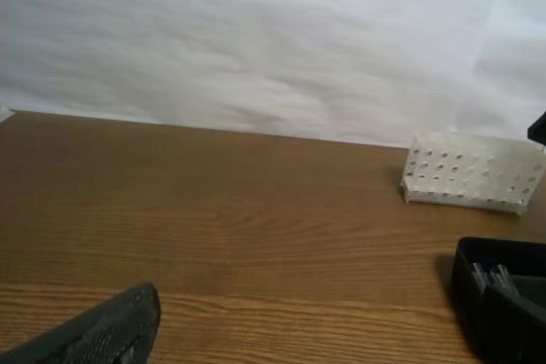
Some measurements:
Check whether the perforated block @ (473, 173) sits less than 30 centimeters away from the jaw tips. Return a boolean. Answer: false
